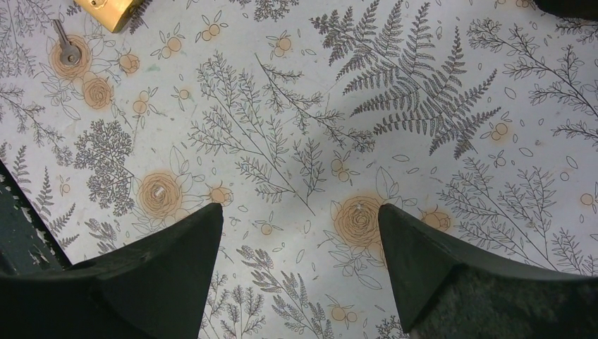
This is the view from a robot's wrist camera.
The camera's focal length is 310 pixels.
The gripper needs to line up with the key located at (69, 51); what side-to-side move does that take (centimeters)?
Close to 20.4 centimeters to the left.
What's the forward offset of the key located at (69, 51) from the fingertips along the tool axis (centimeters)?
That'd be 17.0 centimeters.
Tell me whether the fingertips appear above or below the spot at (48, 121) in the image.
In the image, the fingertips are below the spot at (48, 121).
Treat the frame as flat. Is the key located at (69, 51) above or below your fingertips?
The key located at (69, 51) appears above the fingertips in the frame.
